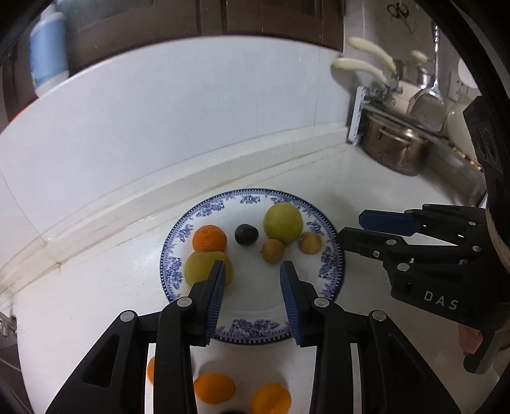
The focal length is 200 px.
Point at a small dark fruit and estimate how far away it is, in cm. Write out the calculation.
Pixel: (247, 235)
Edges: (234, 234), (258, 234)
Size in pixels = 258 - 234 = 24 px
Physical size: about 2.8 cm
Distance from the camera = focal length * physical size / size in pixels = 200 * 2.8 / 24 = 23.3 cm
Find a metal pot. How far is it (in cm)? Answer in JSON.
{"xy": [395, 146], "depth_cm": 32.4}
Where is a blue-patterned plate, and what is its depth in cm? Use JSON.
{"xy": [252, 315], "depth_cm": 17.2}
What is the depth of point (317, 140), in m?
0.397
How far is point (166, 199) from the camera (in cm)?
28.3
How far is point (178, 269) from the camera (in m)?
0.206
